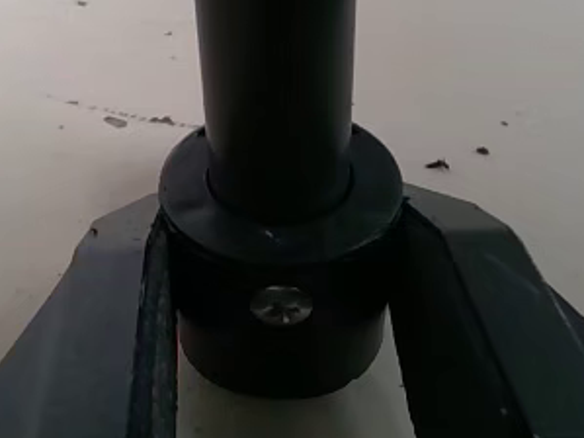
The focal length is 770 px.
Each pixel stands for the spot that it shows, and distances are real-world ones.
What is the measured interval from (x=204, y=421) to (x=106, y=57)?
7.8cm

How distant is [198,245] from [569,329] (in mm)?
36

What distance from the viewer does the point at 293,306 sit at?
83mm

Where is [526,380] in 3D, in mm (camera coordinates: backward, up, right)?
(-68, -13, 19)

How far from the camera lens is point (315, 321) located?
0.281ft

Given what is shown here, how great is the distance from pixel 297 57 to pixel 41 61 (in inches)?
3.51

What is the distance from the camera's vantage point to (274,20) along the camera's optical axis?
0.225ft

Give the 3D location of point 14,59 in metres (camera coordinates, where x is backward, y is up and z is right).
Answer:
(-0.144, 0.031, -0.054)

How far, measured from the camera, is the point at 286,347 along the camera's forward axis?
0.09m

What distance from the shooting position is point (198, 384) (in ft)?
0.34

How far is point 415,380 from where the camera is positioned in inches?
3.44

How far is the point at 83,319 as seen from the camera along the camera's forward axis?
0.223ft

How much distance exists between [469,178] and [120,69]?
6.7cm

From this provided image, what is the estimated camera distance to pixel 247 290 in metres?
0.08

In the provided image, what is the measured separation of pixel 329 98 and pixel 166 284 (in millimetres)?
27

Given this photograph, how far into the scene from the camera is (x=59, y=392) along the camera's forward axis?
6.3 cm

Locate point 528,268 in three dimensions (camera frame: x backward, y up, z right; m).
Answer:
(-0.076, -0.004, 0.022)

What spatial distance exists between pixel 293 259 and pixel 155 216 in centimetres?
1.6
